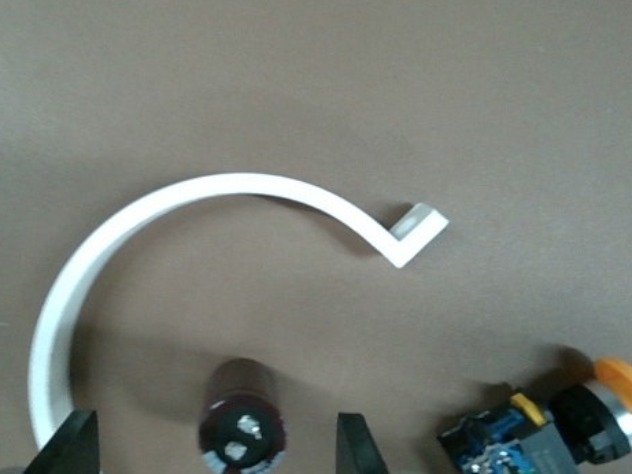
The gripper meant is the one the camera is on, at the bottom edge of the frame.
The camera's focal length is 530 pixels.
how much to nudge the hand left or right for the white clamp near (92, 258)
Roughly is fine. Left by 5 cm.
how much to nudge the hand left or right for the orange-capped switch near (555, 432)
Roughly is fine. Right by 12 cm.
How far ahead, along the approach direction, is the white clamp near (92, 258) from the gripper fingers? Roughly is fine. About 3 cm.
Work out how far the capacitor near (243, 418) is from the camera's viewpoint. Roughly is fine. About 17 cm.
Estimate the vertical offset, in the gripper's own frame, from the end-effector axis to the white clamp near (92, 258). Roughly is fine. Up by 6 cm.
